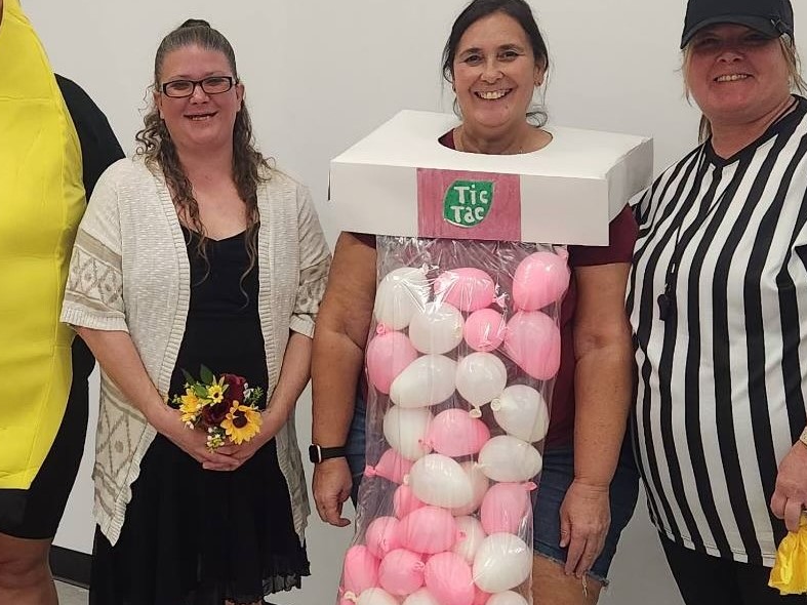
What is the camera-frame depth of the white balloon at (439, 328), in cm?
196.5
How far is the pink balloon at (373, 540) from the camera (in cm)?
203.5
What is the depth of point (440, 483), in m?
1.956
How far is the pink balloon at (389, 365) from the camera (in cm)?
200.2
